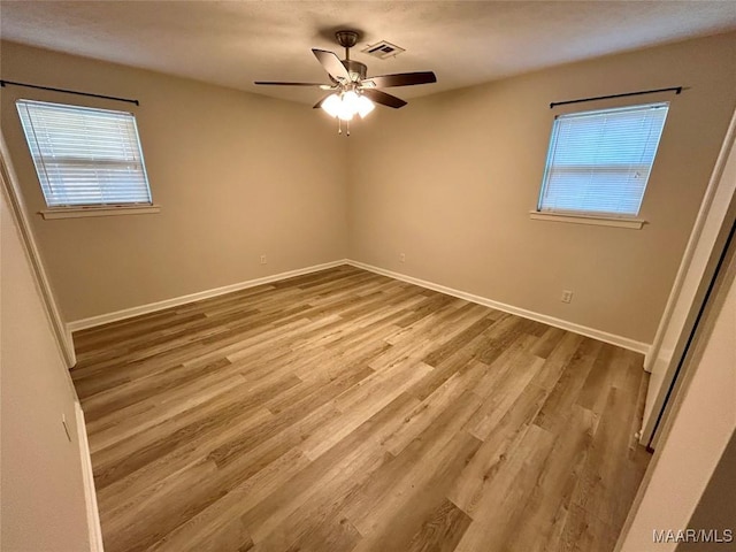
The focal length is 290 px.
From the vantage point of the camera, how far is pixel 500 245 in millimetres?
3332

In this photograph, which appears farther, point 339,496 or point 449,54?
point 449,54

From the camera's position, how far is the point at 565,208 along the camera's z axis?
2863 mm

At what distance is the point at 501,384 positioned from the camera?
2174 millimetres

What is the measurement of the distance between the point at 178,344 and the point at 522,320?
136 inches

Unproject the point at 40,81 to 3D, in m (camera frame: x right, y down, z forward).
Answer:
(-2.71, -1.61, 2.42)

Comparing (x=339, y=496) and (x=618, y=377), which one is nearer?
(x=339, y=496)

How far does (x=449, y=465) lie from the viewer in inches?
61.4

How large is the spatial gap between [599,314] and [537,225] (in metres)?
1.02

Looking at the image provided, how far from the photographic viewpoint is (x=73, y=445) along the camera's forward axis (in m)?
1.32

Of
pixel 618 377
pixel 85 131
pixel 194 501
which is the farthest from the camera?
pixel 85 131

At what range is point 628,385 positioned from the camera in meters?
2.18

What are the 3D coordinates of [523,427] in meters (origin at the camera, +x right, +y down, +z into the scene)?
(0.96, 0.93, 1.81)

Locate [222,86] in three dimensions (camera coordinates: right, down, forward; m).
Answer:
(-1.66, -2.16, 3.33)

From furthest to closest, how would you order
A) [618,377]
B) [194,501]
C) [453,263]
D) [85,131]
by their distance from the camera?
[453,263] > [85,131] > [618,377] > [194,501]

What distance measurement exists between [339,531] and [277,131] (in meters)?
4.15

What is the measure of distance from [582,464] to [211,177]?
13.7ft

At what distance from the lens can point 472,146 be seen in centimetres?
332

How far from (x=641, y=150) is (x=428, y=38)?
1.93 metres

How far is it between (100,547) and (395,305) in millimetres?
2865

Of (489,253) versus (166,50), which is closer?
(166,50)

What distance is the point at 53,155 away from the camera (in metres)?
2.57

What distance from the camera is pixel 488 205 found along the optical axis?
3.34 meters
